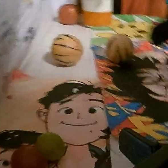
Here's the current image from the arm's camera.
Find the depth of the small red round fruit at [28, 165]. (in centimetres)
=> 15.0 centimetres
